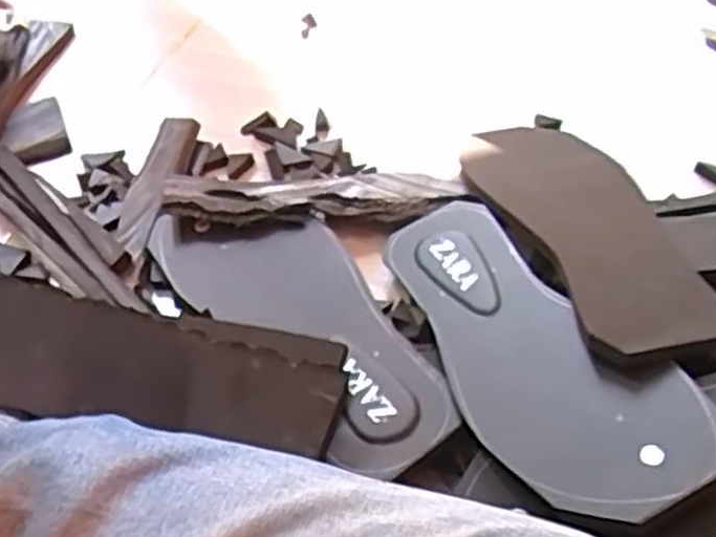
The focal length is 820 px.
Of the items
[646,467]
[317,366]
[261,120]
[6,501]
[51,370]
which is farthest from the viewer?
[261,120]

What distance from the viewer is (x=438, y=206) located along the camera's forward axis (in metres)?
0.547

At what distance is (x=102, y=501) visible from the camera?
1.029ft

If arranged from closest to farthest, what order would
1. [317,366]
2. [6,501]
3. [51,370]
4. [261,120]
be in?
[6,501] → [317,366] → [51,370] → [261,120]

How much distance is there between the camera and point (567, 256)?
0.472 m

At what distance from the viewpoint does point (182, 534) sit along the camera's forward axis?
30.3 cm

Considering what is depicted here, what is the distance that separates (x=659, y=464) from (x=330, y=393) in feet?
0.534

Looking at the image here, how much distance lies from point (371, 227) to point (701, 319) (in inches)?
8.84

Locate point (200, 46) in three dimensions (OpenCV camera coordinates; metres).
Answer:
(-0.139, -0.196, 0.727)

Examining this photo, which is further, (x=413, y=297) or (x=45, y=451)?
(x=413, y=297)

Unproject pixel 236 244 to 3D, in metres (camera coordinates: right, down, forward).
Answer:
(-0.080, -0.016, 0.539)

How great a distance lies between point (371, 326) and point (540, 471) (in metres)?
0.144

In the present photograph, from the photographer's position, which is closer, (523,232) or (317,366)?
(317,366)

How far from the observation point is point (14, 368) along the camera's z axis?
0.474 m

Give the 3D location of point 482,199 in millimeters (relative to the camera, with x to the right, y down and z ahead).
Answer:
(82, -45, 536)

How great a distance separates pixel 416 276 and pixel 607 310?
126 millimetres

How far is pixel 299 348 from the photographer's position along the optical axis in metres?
0.445

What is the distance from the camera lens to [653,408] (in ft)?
1.306

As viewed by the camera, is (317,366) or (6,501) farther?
(317,366)

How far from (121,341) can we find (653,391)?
0.944 feet

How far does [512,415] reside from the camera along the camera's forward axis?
1.391ft

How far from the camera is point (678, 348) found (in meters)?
0.410

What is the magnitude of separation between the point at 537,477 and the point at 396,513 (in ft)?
0.369
